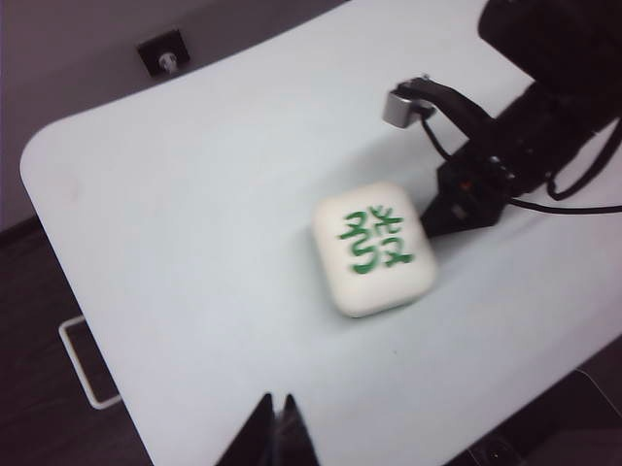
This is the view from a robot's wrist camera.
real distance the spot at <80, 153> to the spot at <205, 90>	5.5 in.
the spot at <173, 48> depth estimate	33.6 in.
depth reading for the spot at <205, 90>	18.2 in.
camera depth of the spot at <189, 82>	18.3 in.
